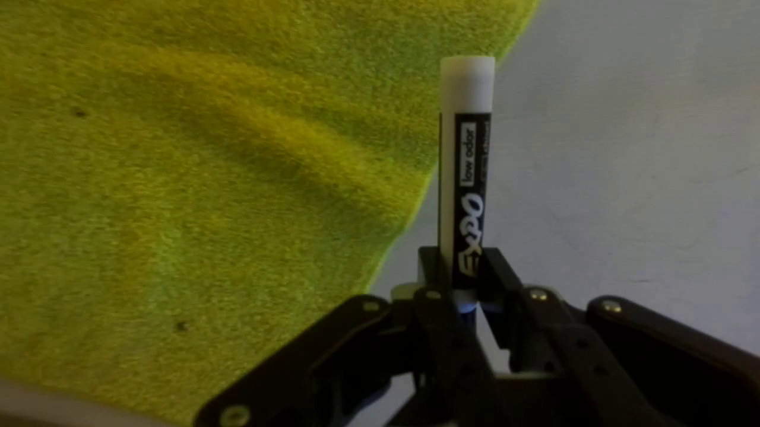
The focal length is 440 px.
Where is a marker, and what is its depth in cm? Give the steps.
Position in the image: (468, 72)
Endpoints: (439, 183), (485, 185)
Apparent span = sqrt((485 - 439)^2 + (185 - 183)^2) = 46 px
Real span ≈ 1.5 cm
Distance from the camera = focal length * real span / apparent span = 440 * 1.5 / 46 = 14.3 cm
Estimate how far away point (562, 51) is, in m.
0.205
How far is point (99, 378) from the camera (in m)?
0.226
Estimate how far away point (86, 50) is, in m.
0.186
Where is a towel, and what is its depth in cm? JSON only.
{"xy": [220, 122], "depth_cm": 19.8}
